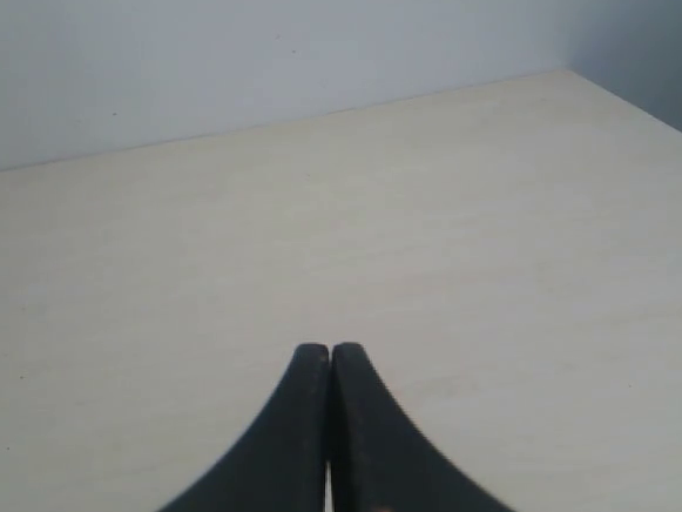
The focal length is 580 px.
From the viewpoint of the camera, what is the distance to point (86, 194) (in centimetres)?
57.5

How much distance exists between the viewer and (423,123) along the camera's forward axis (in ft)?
2.042

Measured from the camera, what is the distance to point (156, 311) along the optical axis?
0.416 metres

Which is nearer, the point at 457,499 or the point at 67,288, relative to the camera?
the point at 457,499

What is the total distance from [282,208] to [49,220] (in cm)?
22.1

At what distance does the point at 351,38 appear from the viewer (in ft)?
2.037

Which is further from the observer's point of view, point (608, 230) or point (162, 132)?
point (162, 132)

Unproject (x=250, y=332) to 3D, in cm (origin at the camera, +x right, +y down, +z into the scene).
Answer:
(-6.0, 5.1, 38.9)

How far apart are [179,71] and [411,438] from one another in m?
0.602

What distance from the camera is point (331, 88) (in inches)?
25.79

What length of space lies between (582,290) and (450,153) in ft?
0.712

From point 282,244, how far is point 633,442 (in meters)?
0.274

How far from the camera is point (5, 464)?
323mm

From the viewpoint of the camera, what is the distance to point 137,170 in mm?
606

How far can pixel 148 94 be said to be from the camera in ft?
2.044

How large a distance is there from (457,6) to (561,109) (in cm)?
15.8

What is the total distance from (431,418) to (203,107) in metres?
0.458

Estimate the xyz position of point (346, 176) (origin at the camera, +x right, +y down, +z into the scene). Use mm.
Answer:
(6, -75, 546)

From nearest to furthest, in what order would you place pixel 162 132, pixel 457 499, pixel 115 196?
1. pixel 457 499
2. pixel 115 196
3. pixel 162 132

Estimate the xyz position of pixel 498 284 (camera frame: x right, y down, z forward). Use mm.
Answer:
(108, 20, 403)

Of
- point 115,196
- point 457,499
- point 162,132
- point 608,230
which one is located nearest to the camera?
point 457,499

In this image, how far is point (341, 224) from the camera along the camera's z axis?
481 mm

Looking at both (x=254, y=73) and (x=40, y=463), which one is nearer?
(x=40, y=463)
